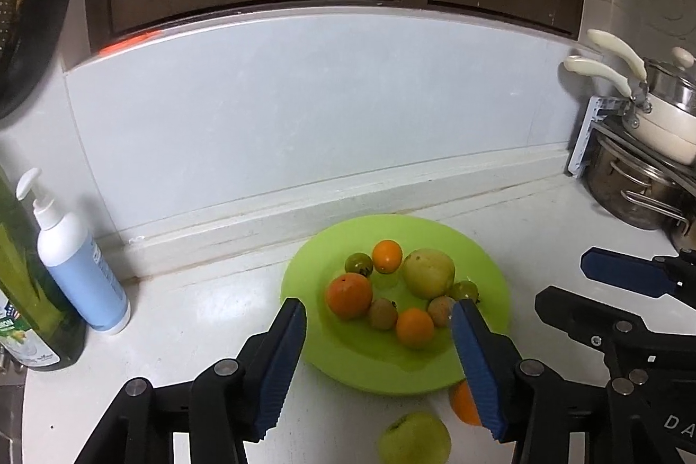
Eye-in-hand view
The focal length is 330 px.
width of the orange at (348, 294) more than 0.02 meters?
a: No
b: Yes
b

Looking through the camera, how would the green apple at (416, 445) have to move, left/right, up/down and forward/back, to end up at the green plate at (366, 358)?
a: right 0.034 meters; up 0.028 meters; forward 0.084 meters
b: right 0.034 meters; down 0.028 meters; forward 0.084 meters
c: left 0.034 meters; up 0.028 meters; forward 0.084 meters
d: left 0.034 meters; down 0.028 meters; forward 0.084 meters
c

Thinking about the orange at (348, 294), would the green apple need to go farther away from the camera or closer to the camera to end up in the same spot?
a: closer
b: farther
b

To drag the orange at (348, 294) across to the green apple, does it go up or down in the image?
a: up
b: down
b

